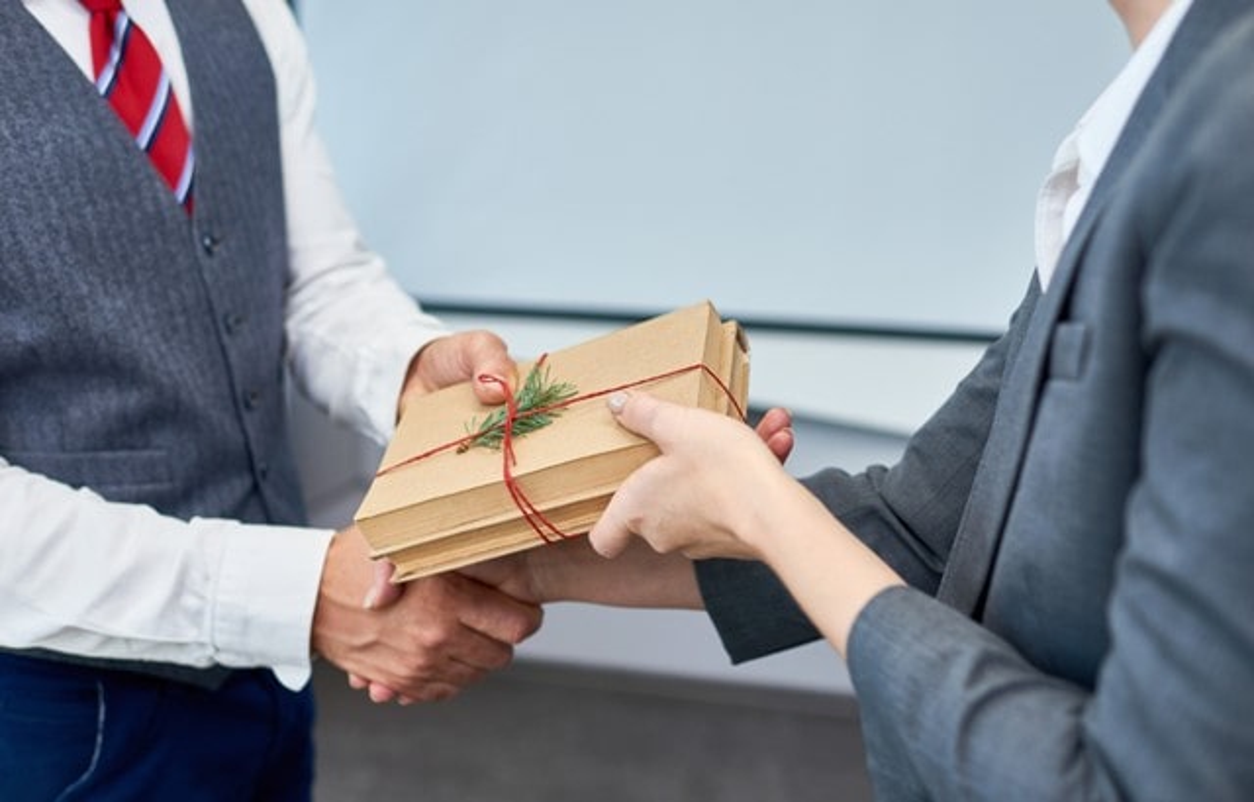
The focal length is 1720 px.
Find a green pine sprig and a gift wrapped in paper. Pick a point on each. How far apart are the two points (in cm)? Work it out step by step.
Green pine sprig: pixel (526, 406), depth ~ 92.2 cm
Gift wrapped in paper: pixel (541, 444), depth ~ 88.1 cm
Gap across the image ~ 2.2 cm
Depth gap = 92.2 - 88.1 = 4.1 cm
Distance = sqrt(gap across the image**2 + depth gap**2) = sqrt(2.2**2 + 4.1**2) = 4.7 cm
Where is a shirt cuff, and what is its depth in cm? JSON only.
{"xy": [269, 599], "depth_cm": 99.1}
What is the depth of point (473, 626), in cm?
104.0
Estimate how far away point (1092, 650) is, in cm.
72.9
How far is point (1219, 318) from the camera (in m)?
0.636
